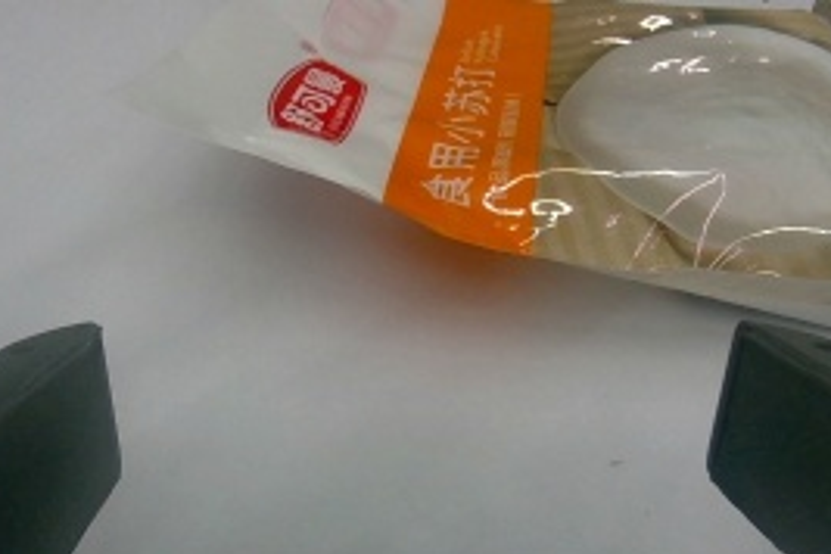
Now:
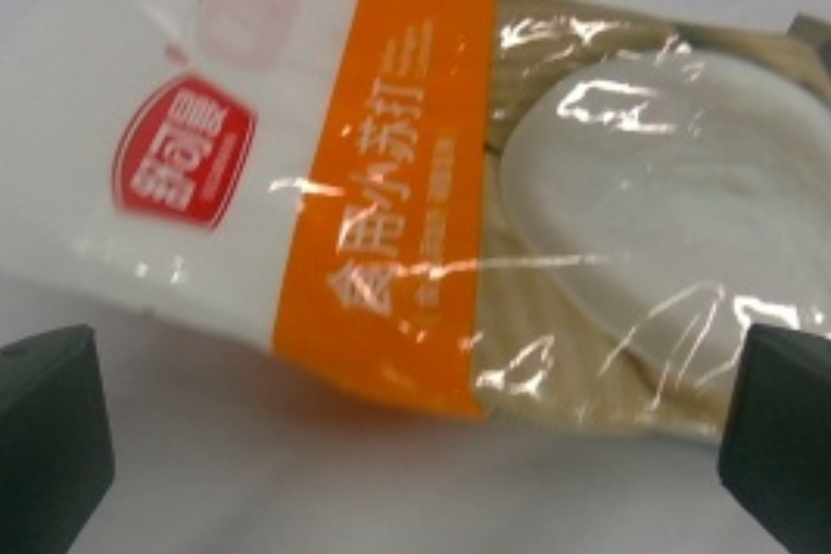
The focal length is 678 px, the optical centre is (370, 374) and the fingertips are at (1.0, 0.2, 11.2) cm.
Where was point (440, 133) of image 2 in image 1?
[508, 96]
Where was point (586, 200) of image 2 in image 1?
[625, 128]
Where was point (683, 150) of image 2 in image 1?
[707, 91]
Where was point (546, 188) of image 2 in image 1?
[593, 122]
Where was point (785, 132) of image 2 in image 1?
[797, 73]
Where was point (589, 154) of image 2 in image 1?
[629, 99]
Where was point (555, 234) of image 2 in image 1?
[600, 149]
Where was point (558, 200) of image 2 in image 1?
[603, 129]
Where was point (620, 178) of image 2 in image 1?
[654, 113]
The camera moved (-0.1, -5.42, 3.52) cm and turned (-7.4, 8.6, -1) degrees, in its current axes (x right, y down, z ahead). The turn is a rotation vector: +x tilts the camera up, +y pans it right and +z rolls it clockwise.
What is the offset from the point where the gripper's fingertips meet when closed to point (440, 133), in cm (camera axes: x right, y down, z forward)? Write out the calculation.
Match in image 1: (508, 96)
Lens distortion: small
Without the rotation = (508, 96) rotated by (7.4, -8.6, 1) degrees = (415, -4)
Disparity in y = -4 - 133 = -137 px
Pixels from centre = -4 - 374 = -378 px
Depth = (focal length × move down - pixels from centre × move ahead) / disparity = (678 × (-5.42) - (-378) × 3.52) / (-137) = (-3674.76 - (-1330.56)) / (-137) = -2344.2 / (-137) = 17.1 cm
Right of the camera = (x - centre x) × depth / focal length = (440 - 370) × 17.1 / 678 = 1.8 cm
Down from the camera = (y - centre y) × depth / focal length = (133 - 374) × 17.1 / 678 = -6.1 cm
Offset = (right, down, depth) - fingertips = (1.8, -6.1, 17.1) - (1.0, 0.2, 11.2) = (0.8, -6.3, 5.9) cm
Is that point where the fingertips would close? no
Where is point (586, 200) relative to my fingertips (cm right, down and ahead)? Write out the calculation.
Match in image 1: (625, 128)
Lens distortion: small
Without the rotation = (625, 128) rotated by (7.4, -8.6, 1) degrees = (530, 41)
Disparity in y = 41 - 200 = -159 px
Pixels from centre = 41 - 374 = -333 px
Depth = (focal length × move down - pixels from centre × move ahead) / disparity = (678 × (-5.42) - (-333) × 3.52) / (-159) = (-3674.76 - (-1172.16)) / (-159) = -2502.6 / (-159) = 15.7 cm
Right of the camera = (x - centre x) × depth / focal length = (586 - 370) × 15.7 / 678 = 5.0 cm
Down from the camera = (y - centre y) × depth / focal length = (200 - 374) × 15.7 / 678 = -4.0 cm
Offset = (right, down, depth) - fingertips = (5.0, -4.0, 15.7) - (1.0, 0.2, 11.2) = (4.0, -4.2, 4.5) cm
Is that point where the fingertips would close? no
